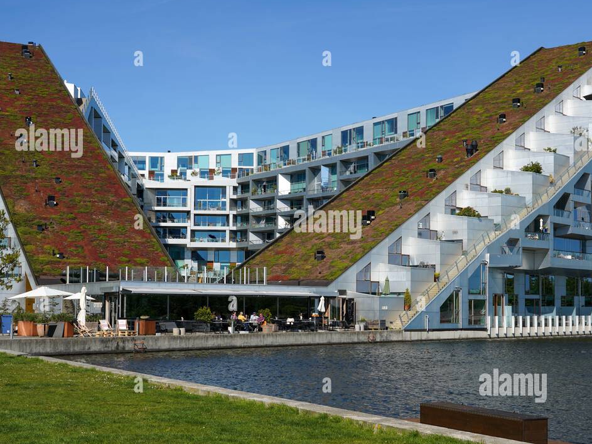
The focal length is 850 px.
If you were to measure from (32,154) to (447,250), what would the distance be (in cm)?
3923

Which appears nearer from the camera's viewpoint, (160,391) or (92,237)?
(160,391)

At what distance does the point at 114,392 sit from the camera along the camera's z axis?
18557mm

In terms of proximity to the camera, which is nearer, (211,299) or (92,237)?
(211,299)

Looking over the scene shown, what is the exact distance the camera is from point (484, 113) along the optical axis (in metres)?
78.0

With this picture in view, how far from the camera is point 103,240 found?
6635 centimetres

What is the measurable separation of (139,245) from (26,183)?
1153 cm

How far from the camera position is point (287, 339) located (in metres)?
45.4

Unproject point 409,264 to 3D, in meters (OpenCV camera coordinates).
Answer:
(7.98, 2.95, 59.05)

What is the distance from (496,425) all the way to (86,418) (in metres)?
6.71

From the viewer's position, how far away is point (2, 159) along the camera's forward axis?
73032 millimetres

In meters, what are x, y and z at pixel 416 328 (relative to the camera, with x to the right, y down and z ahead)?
(7.76, 6.83, 54.04)

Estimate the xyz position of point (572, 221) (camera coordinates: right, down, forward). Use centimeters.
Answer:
(2200, -6, 6664)

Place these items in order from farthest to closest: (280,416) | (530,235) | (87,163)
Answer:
1. (87,163)
2. (530,235)
3. (280,416)

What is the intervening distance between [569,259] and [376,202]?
621 inches

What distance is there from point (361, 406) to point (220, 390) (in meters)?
3.66

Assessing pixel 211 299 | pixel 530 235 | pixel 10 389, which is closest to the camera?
pixel 10 389

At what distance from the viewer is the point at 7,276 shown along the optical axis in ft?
102

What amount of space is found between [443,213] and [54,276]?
27914 millimetres

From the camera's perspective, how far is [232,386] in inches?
985

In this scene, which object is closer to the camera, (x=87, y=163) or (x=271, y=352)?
(x=271, y=352)

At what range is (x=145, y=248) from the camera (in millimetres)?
67147

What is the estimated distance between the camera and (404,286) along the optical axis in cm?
5562
